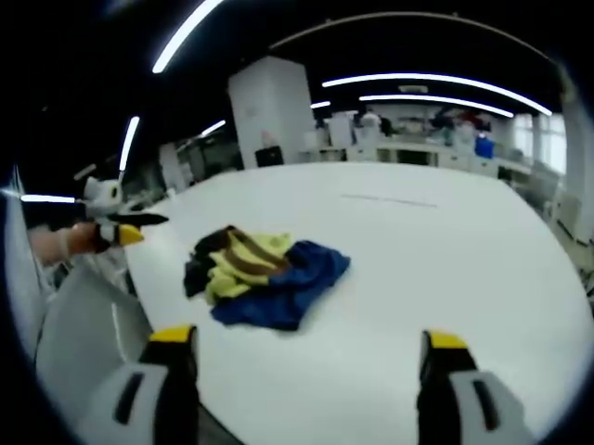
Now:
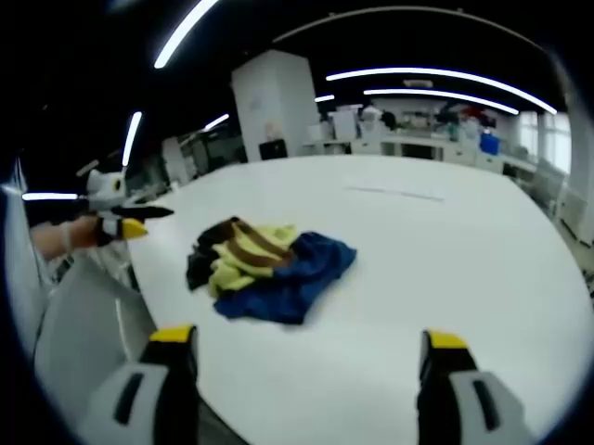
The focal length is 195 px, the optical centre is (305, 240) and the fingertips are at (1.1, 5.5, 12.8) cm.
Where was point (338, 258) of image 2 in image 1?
[332, 266]
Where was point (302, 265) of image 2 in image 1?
[297, 273]
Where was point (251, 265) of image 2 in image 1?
[247, 273]
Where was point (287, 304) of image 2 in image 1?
[282, 311]
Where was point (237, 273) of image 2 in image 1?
[233, 281]
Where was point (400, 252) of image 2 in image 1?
[393, 259]
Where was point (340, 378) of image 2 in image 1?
[335, 382]
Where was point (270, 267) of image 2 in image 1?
[266, 275]
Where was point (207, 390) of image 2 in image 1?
[206, 394]
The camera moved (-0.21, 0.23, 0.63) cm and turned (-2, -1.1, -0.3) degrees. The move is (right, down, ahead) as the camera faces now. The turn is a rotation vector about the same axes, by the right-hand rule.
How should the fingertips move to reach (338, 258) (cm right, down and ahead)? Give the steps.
Match in image 1: (332, 266)
Lens distortion: small
Corrected for the turn = (332, 266) rotated by (2, 1.1, 0.3) degrees = (336, 259)
Disparity in x = 336 - 338 = -2 px, too small to triangulate
Estimated depth ~ 25.3 cm
Right of the camera = (x - centre x) * depth / focal length = (338 - 305) * 25.3 / 195 = 4.3 cm
Down from the camera = (y - centre y) * depth / focal length = (258 - 240) * 25.3 / 195 = 2.3 cm
Offset = (right, down, depth) - fingertips = (4.3, 2.3, 25.3) - (1.1, 5.5, 12.8) = (3.2, -3.2, 12.5) cm
Between the fingers? no
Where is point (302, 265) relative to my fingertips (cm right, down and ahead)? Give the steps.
Match in image 1: (297, 273)
Lens distortion: small
Corrected for the turn = (297, 273) rotated by (2, 1.1, 0.3) degrees = (301, 266)
Disparity in x = 301 - 302 = -1 px, too small to triangulate
Estimated depth ~ 24.3 cm
Right of the camera = (x - centre x) * depth / focal length = (302 - 305) * 24.3 / 195 = -0.4 cm
Down from the camera = (y - centre y) * depth / focal length = (265 - 240) * 24.3 / 195 = 3.1 cm
Offset = (right, down, depth) - fingertips = (-0.4, 3.1, 24.3) - (1.1, 5.5, 12.8) = (-1.5, -2.4, 11.5) cm
Between the fingers? no
